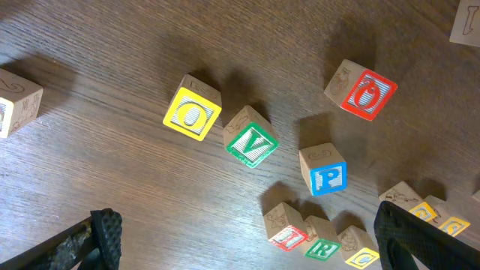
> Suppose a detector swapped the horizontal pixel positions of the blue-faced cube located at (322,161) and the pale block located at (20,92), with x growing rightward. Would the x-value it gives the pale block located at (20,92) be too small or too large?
Too large
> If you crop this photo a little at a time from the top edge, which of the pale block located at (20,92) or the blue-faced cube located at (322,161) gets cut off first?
The pale block
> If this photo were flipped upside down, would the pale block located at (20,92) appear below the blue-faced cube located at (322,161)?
Yes
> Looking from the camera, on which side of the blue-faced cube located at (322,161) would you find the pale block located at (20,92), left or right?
Left
